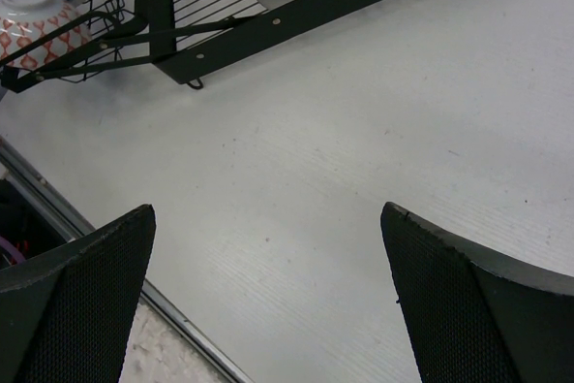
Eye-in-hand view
Question: How far does the metal strip at (180, 320) sit to either side of the jaws (centimeters)? No need to be exact.
Answer: 9 cm to the left

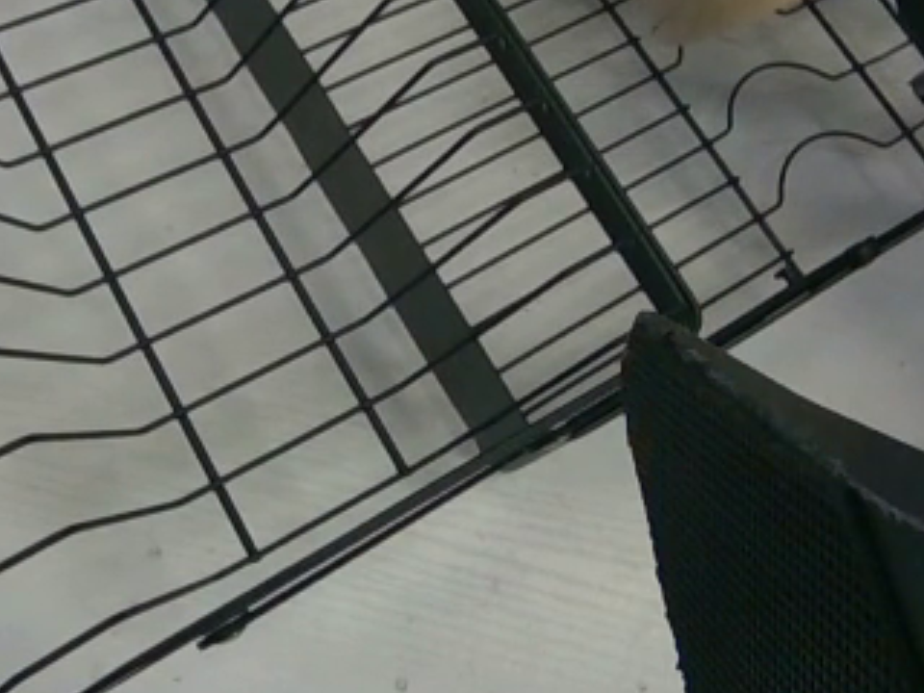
Question: How far does the rack at (114, 111) sit to either side of the jaws (centimeters)? No need to be exact.
Answer: 7 cm to the left

